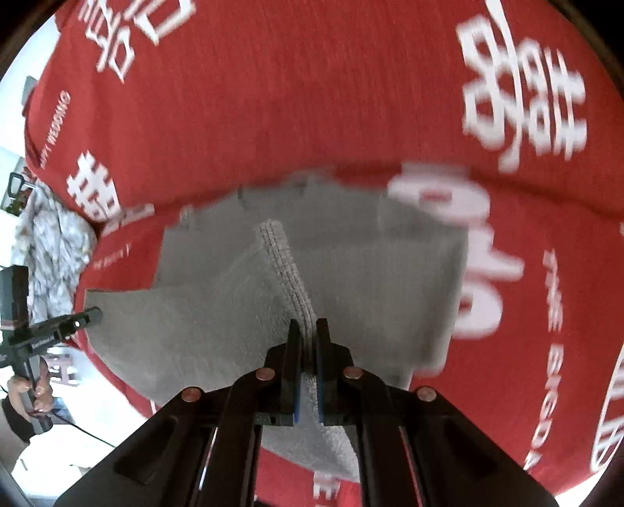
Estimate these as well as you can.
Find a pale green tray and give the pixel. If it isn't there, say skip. skip
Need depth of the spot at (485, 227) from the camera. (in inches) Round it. 9 inches.
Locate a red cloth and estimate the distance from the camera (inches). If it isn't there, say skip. (272, 97), 9 inches
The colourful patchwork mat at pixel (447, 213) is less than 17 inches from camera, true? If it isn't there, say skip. skip
